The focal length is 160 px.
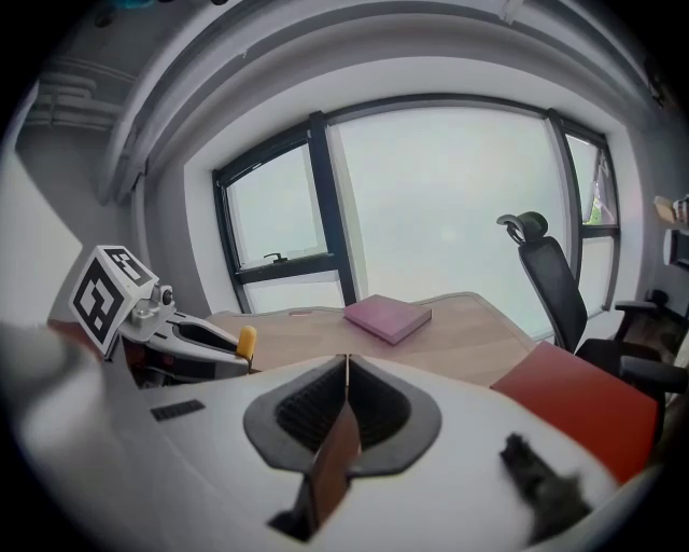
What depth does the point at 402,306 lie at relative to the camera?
472 millimetres

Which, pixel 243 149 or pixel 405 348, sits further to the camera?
pixel 243 149

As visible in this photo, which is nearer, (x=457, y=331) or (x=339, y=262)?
(x=457, y=331)

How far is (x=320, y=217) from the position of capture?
3.119ft

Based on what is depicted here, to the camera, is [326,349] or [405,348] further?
[326,349]

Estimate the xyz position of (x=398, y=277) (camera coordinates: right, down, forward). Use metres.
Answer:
(0.312, 0.014, 0.956)

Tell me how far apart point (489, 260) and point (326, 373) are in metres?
1.14

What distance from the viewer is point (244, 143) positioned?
0.81 meters

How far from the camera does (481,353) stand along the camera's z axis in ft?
0.82

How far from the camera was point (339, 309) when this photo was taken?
0.62 metres

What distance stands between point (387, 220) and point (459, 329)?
2.308 feet

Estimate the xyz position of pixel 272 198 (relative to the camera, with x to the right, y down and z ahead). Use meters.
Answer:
(-0.504, -0.518, 0.988)

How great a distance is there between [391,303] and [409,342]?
0.573 feet

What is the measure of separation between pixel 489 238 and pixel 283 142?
54.79 inches

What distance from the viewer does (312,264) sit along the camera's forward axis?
1.00 m

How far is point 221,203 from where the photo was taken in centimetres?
102.3

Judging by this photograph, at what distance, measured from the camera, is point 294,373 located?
76mm

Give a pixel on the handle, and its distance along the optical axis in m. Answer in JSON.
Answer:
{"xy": [247, 343], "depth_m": 0.148}
